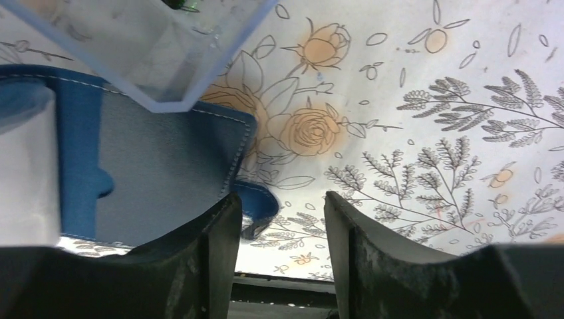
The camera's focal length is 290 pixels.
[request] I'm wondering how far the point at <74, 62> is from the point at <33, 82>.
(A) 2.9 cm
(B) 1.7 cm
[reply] B
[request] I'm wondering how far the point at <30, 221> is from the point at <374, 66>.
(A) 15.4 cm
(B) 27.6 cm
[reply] A
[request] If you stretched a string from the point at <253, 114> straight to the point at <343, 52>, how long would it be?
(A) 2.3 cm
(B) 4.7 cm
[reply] B
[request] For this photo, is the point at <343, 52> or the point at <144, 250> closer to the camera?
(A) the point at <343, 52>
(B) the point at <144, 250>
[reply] B
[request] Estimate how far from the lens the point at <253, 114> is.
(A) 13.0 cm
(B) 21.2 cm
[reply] A
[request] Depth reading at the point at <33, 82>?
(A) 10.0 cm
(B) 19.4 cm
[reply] A
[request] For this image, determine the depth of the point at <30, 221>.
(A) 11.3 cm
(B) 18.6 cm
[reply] A
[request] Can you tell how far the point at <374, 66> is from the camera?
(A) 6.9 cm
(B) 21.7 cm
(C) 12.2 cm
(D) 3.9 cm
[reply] C
